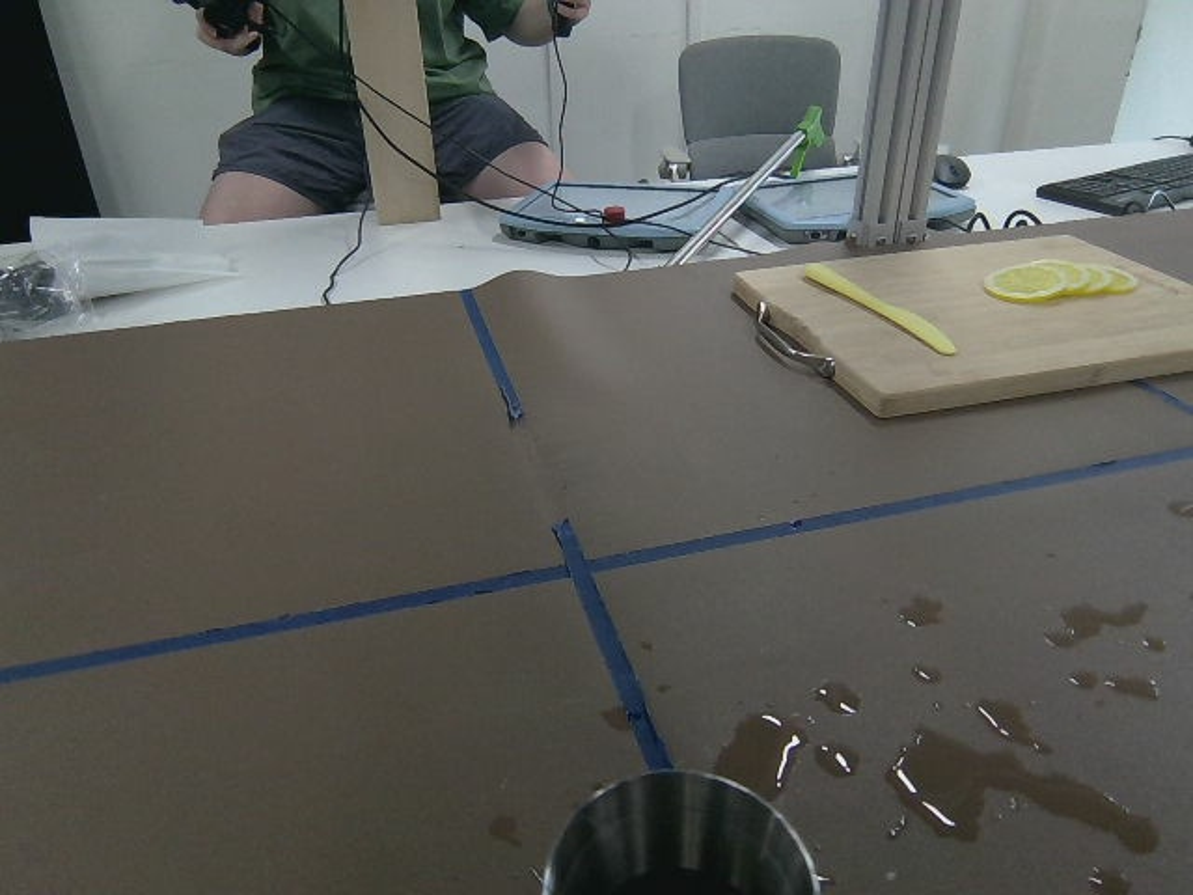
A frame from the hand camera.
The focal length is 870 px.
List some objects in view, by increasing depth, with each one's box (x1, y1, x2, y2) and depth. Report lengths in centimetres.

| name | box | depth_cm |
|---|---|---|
| wooden cutting board | [734, 235, 1193, 418] | 57.3 |
| yellow knife | [803, 263, 956, 356] | 59.3 |
| lemon slice | [982, 265, 1066, 304] | 65.7 |
| lemon slice | [1072, 263, 1111, 296] | 66.1 |
| lemon slice | [1033, 259, 1090, 295] | 66.1 |
| lemon slice | [1090, 265, 1139, 295] | 66.5 |
| clear plastic bag | [0, 252, 91, 341] | 92.9 |
| black keyboard | [1036, 153, 1193, 214] | 133.6 |
| gray office chair | [660, 35, 841, 179] | 232.7 |

